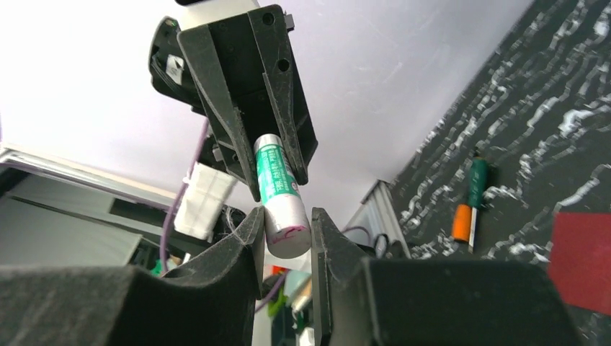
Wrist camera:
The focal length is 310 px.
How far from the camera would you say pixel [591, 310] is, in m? around 0.341 m
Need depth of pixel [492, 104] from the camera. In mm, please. around 582 mm
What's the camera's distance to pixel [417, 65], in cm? around 68.8 cm
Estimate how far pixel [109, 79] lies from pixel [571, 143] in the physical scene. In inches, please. around 34.2 in
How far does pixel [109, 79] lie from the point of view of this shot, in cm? around 69.5 cm
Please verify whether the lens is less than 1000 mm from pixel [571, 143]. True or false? true
